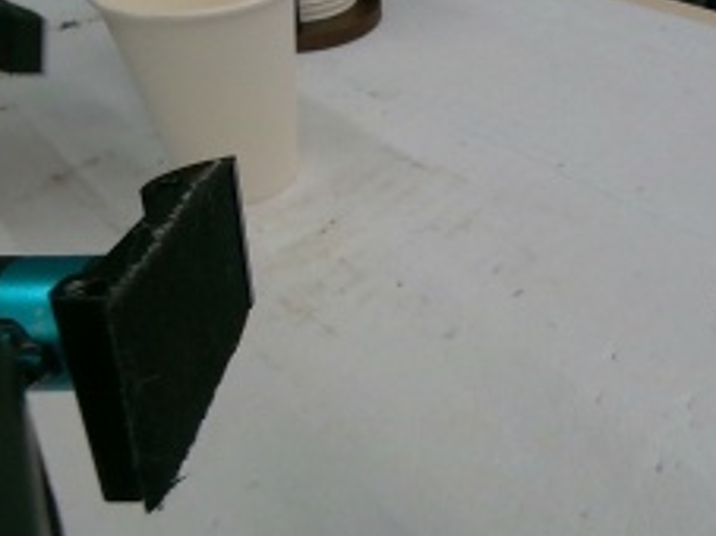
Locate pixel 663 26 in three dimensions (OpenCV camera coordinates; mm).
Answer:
(196, -155, 413)

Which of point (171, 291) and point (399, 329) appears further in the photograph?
point (399, 329)

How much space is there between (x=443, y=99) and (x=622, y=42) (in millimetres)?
130

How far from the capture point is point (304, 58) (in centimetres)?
41.4

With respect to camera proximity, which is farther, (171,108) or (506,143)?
(506,143)

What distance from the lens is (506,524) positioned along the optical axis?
0.613ft

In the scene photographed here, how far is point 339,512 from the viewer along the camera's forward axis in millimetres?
195

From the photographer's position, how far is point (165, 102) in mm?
276

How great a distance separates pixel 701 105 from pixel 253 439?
0.917 ft

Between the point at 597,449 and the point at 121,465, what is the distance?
158mm

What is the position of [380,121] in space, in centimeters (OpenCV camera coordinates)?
(1.2, -7.6, 35.2)

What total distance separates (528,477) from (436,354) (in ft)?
0.175

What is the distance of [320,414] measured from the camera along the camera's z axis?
220mm

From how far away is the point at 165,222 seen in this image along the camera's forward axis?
3.47 inches

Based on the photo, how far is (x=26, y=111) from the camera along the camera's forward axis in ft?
1.276

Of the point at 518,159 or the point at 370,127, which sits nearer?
the point at 518,159

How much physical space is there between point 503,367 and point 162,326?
0.528 ft

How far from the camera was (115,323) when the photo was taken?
0.074m

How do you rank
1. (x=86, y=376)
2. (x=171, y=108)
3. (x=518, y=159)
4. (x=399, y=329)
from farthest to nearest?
(x=518, y=159)
(x=171, y=108)
(x=399, y=329)
(x=86, y=376)

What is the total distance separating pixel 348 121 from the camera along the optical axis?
0.354 meters

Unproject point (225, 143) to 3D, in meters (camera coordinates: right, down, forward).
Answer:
(-0.053, -0.051, 0.285)

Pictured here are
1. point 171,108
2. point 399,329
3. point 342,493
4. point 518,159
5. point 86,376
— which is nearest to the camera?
point 86,376

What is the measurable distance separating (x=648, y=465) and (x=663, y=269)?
0.087m
